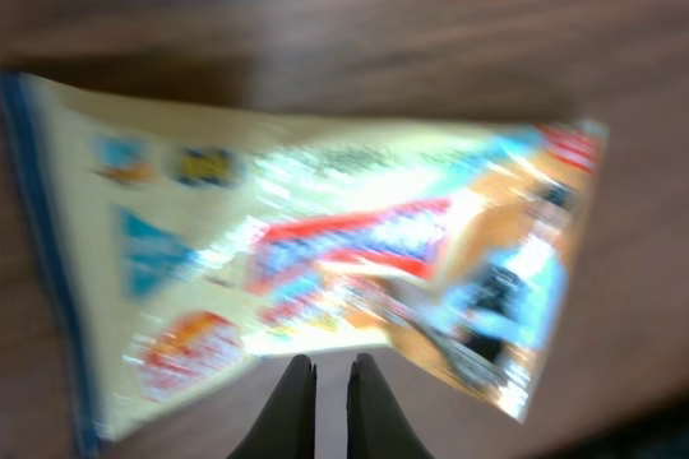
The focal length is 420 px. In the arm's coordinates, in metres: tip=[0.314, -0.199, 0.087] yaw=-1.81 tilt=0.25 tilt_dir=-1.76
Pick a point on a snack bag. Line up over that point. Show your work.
Snack bag: pixel (254, 235)
Where the gripper would land: (270, 223)
Gap right in the picture ~ -0.007 m
Gap up in the picture ~ -0.005 m
Picture right, in the arm's axes = (cos(yaw), sin(yaw)) = (cos(-1.81), sin(-1.81)) = (-0.237, -0.972)
Picture up, in the arm's axes = (-sin(yaw), cos(yaw)) = (0.972, -0.237)
Move = gap right * picture right + gap up * picture up = -0.007 * (-0.237, -0.972) + (-0.005) * (0.972, -0.237) = (-0.003, 0.008) m
Goal = tip + move = (0.314, -0.199) + (-0.003, 0.008) = (0.311, -0.191) m
Distance to move = sqrt((-0.003)**2 + 0.008**2) = 0.009 m
Already lined up (within 0.02 m)? 0.009 < 0.02, so yes
